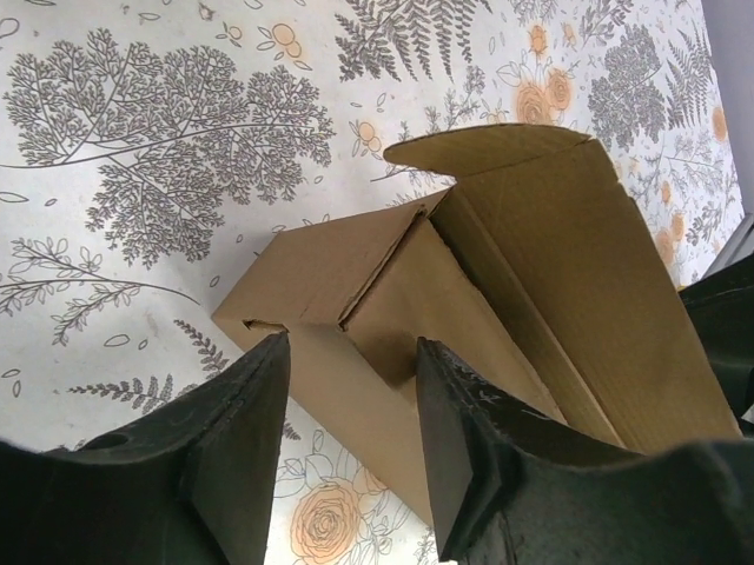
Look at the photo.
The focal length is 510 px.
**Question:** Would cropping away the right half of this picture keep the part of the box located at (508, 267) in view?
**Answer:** No.

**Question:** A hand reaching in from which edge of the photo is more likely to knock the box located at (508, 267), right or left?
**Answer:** Right.

